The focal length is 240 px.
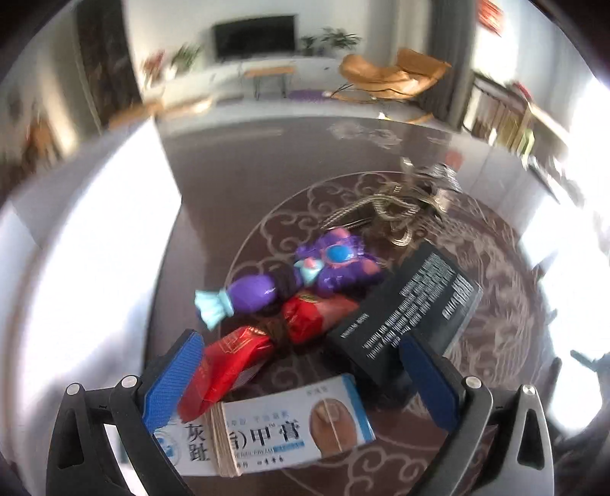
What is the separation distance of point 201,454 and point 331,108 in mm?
2145

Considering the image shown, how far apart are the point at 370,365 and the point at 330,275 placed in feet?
0.204

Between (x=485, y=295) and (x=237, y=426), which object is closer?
(x=237, y=426)

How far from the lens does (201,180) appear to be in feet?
0.837

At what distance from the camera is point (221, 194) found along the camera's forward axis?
0.781ft

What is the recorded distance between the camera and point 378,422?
120mm

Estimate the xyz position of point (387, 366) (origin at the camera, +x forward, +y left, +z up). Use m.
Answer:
(0.110, -0.046, -0.053)

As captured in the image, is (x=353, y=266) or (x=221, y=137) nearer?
(x=353, y=266)

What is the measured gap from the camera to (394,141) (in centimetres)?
32.1

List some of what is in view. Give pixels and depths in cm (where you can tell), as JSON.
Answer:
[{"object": "white board", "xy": [95, 237]}, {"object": "black box", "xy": [416, 305], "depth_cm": 12.9}, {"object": "blue-and-white ointment box", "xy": [275, 431], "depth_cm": 9.9}]

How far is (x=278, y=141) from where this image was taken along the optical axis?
0.305m

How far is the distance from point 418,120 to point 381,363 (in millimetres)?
2232

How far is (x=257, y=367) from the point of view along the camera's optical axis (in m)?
0.130

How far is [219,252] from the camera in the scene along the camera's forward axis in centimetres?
19.5

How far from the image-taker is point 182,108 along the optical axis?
171.7 cm

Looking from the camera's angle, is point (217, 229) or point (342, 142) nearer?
point (217, 229)

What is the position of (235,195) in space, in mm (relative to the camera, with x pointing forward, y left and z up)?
(236, 68, 74)

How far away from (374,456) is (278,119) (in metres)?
0.461
